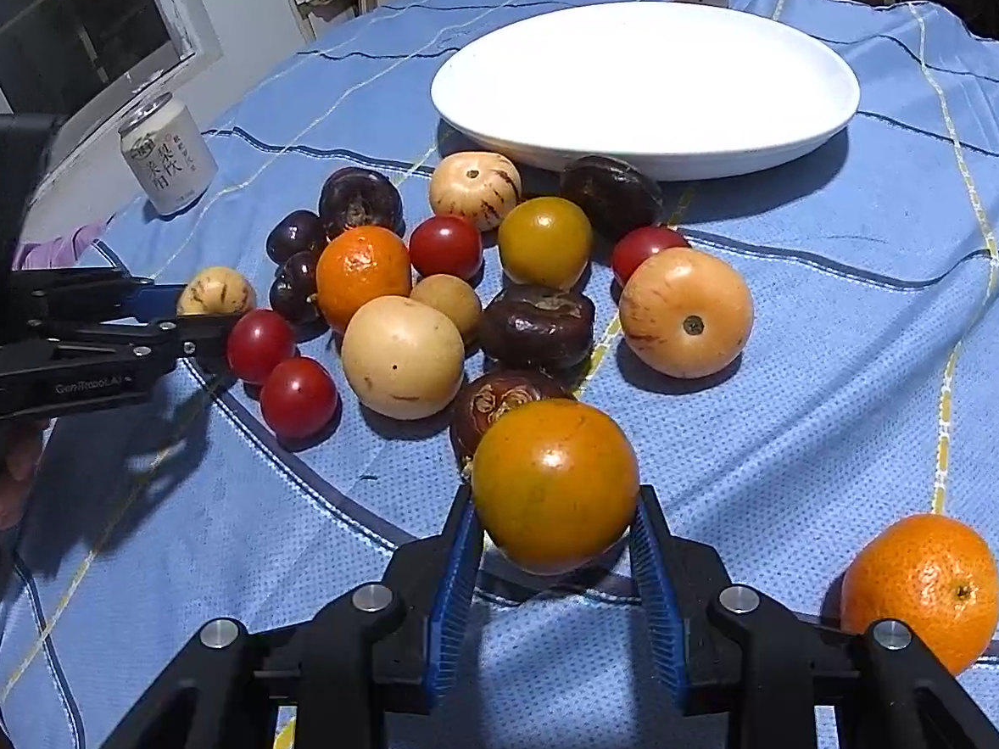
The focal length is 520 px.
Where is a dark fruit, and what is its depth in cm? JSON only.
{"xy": [618, 198], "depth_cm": 18.7}
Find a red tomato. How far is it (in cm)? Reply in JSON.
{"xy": [298, 400], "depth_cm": 16.9}
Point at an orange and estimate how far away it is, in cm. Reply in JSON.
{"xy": [364, 263], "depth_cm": 18.1}
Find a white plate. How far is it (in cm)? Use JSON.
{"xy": [679, 91], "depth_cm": 29.4}
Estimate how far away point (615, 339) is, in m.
0.193
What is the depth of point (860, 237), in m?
0.207
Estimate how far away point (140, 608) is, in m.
0.144
